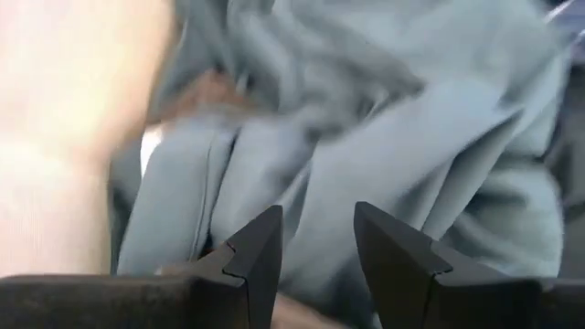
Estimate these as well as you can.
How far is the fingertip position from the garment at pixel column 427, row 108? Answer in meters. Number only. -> 0.074
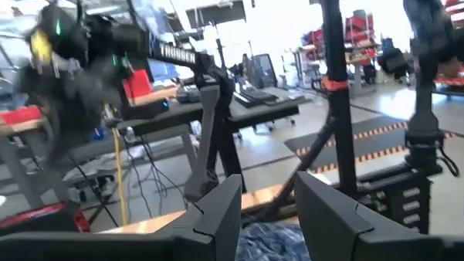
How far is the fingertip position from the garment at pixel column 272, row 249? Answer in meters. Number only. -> 0.362
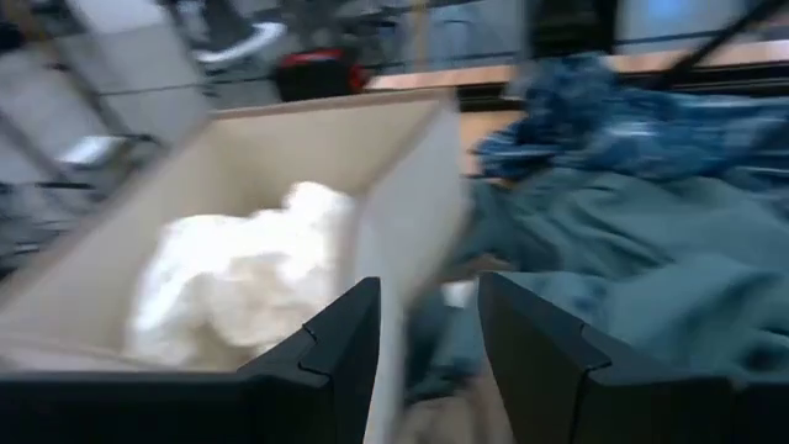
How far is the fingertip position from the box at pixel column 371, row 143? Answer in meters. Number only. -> 0.296
